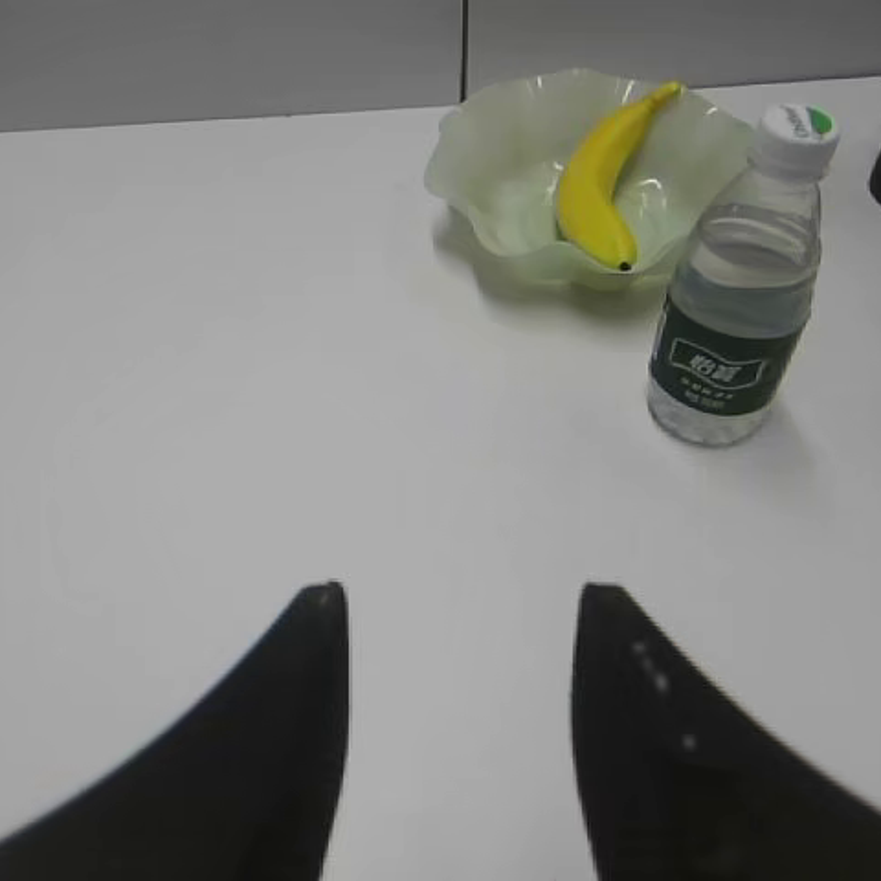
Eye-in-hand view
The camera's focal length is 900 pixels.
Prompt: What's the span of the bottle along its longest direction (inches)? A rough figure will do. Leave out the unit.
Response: 7

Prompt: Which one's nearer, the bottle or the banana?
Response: bottle

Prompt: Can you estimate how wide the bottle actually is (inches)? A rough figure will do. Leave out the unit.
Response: 2

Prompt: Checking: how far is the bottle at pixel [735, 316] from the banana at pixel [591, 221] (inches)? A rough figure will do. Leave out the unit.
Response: 6

